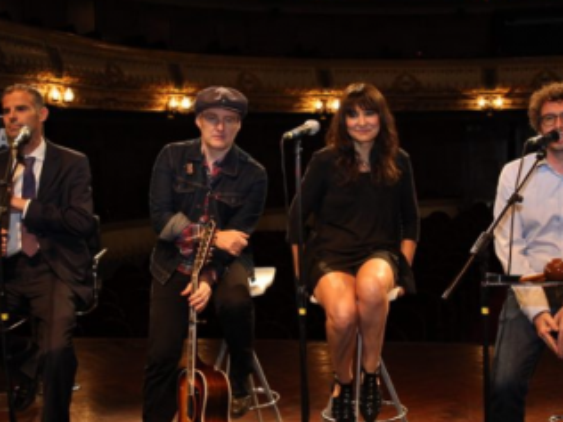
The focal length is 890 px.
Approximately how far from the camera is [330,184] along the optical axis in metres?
3.49

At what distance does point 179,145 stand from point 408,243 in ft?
3.46

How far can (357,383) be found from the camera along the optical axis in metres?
3.24

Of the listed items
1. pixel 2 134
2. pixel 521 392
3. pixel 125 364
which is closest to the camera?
pixel 521 392

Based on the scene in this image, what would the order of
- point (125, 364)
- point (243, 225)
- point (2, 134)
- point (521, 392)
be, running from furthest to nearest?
point (125, 364) > point (2, 134) > point (243, 225) > point (521, 392)

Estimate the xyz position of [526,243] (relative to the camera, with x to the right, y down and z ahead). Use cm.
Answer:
(93, 12, 329)

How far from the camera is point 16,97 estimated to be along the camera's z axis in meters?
3.73

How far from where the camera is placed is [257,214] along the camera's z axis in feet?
12.2

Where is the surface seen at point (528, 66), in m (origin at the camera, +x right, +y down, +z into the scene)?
(5.09, -2.98, 17.99)

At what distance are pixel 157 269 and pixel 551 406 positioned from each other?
7.51 ft

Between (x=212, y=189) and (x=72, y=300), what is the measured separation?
0.73 metres

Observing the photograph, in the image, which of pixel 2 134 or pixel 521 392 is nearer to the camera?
pixel 521 392

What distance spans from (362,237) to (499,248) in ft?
1.76

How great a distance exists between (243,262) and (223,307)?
0.26 meters

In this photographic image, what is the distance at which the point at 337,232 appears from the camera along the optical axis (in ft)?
11.4

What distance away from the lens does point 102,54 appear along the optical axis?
1514 centimetres

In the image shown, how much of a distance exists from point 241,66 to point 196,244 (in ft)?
46.5

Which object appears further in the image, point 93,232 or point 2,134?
point 2,134

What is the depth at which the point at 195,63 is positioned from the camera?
16.7 m

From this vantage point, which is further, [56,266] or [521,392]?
[56,266]

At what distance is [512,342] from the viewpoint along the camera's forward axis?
313cm

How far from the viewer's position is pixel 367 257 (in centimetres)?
342

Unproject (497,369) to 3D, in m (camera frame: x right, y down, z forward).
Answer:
(0.77, 0.57, 3.10)
